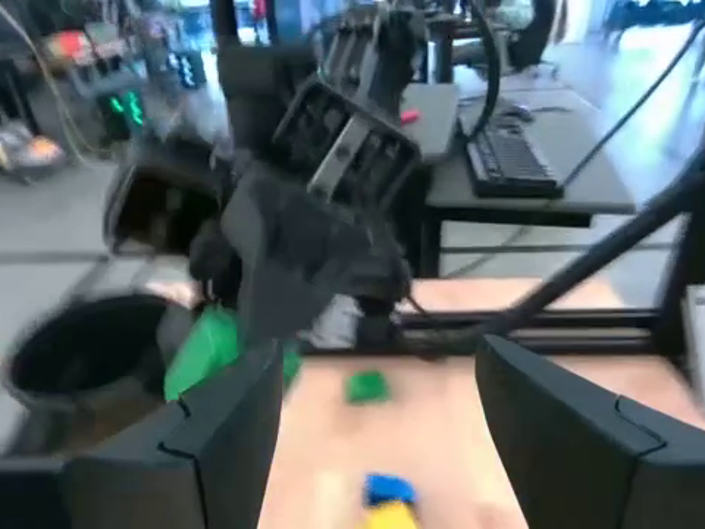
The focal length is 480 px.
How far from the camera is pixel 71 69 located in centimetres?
385.8

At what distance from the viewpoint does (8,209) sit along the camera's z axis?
3.280m

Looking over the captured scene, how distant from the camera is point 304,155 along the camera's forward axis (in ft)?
0.712

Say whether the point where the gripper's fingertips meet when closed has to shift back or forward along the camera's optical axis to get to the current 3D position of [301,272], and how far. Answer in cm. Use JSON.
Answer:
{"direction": "forward", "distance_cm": 7.5}

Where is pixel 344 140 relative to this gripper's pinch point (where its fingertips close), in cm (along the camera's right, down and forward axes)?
(-0.9, -7.4, 9.6)

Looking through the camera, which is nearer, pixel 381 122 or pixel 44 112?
pixel 381 122

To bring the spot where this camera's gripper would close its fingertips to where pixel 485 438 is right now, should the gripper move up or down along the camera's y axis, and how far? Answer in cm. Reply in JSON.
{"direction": "down", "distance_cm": 16.6}

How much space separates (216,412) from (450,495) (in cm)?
44.9

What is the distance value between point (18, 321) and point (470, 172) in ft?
7.182

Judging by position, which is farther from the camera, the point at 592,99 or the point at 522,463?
the point at 592,99

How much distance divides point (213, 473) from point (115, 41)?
4.880 m

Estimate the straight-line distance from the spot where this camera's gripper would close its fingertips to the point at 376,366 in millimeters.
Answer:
517

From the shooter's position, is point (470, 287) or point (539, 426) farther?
point (470, 287)

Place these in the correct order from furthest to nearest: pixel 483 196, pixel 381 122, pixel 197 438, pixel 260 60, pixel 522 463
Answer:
pixel 483 196, pixel 260 60, pixel 381 122, pixel 522 463, pixel 197 438

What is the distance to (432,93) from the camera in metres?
1.248

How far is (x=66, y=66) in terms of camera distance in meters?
3.834

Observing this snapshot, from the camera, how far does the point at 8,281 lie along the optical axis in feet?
8.037

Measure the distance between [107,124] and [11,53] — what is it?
0.837 meters

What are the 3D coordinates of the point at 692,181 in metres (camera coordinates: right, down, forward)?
(0.348, -0.085, 0.498)

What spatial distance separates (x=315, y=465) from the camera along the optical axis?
491 mm

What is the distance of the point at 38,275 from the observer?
2476 millimetres

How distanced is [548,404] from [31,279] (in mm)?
2927

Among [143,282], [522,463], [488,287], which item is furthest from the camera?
[143,282]

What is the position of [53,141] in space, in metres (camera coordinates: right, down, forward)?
(-2.568, -1.053, 3.969)

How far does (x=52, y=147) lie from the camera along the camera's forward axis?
381.5cm

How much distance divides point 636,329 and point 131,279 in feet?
7.546

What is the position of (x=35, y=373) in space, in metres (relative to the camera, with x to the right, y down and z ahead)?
(-0.334, 0.116, 0.485)
